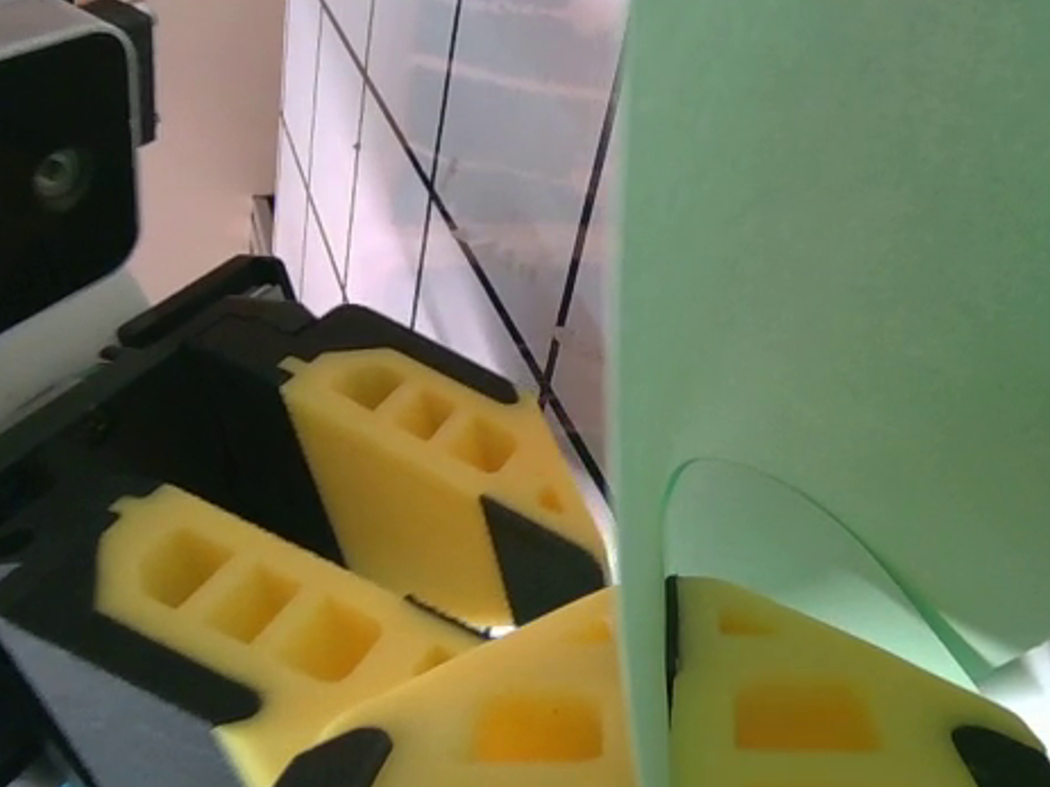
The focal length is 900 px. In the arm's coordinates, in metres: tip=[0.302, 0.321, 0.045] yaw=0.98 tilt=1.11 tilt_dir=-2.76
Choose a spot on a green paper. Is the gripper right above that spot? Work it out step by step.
Green paper: pixel (998, 157)
Going straight down, the gripper lands at: (914, 585)
Offset right in the image ≈ 0.018 m
Offset up in the image ≈ 0.050 m
Image right, in the arm's axes = (cos(yaw), sin(yaw)) = (cos(0.98), sin(0.98)) = (0.557, 0.830)
Image up, in the arm's axes = (-sin(yaw), cos(yaw)) = (-0.830, 0.557)
Move = offset right × image right + offset up × image up = 0.018 × (0.557, 0.830) + 0.050 × (-0.830, 0.557) = (-0.031, 0.043) m
New position = tip + move = (0.302, 0.321) + (-0.031, 0.043) = (0.271, 0.364) m
Length of the move = √((-0.031)² + 0.043²) = 0.053 m
Lined up (within 0.02 m)? 0.053 ≥ 0.02, so no
